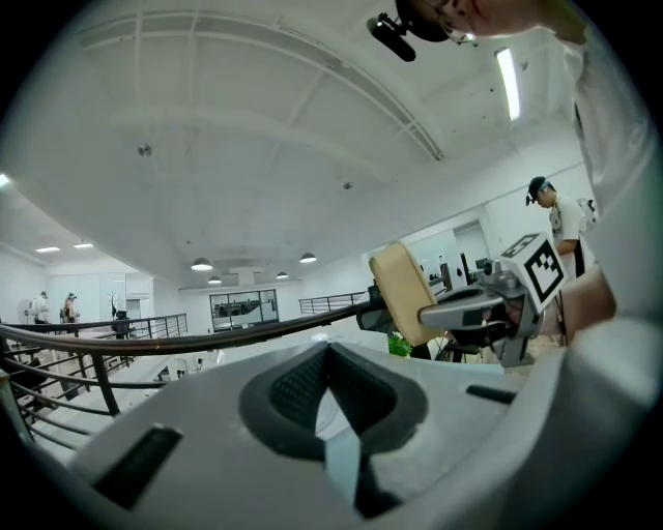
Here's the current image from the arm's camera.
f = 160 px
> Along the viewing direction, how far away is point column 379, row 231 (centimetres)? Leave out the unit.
409.2
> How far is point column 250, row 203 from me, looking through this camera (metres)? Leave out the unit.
3.368
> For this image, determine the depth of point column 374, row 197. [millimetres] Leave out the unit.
4078
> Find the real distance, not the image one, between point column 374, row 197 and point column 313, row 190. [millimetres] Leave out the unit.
1725
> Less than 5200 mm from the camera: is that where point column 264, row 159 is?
yes
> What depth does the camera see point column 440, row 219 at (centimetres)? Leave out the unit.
290.8
